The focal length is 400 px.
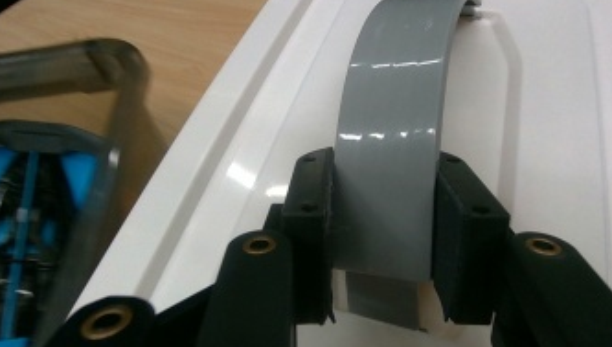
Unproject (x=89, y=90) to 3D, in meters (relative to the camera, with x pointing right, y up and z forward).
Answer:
(-0.119, 0.046, 0.228)

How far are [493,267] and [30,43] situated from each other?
544 mm

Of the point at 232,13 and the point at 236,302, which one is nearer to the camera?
the point at 236,302

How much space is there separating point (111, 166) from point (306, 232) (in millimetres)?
122

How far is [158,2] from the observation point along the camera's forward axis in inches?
18.69

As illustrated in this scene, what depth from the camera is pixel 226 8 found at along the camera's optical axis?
0.447 meters

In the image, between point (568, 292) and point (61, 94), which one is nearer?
point (568, 292)

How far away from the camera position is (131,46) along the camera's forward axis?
20.6 centimetres

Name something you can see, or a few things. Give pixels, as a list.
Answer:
- lid (592,129)
- car (13,221)

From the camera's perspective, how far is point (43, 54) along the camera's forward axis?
215 mm

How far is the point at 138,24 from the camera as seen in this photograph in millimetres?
453

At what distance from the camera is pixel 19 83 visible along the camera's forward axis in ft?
0.750

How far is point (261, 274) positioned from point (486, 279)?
44 mm

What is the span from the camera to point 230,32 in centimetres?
42.1

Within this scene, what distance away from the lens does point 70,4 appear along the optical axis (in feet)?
1.648

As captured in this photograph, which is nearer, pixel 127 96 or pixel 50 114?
pixel 127 96

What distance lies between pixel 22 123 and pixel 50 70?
4.9cm

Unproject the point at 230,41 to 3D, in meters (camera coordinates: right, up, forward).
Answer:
(-0.076, 0.135, 0.411)
